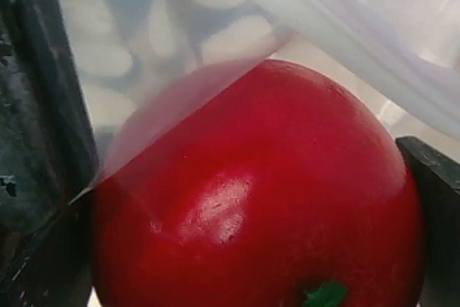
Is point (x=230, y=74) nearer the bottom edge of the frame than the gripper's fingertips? no
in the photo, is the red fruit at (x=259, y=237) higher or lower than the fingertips lower
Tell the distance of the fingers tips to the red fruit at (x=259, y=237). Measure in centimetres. 5.7cm
